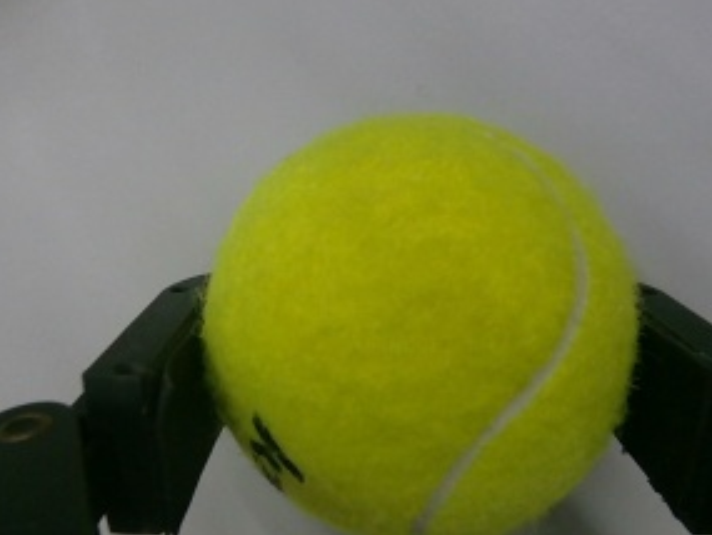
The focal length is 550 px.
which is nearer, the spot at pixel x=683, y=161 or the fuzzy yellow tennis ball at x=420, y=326 the fuzzy yellow tennis ball at x=420, y=326
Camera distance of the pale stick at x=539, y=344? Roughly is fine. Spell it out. not in the image
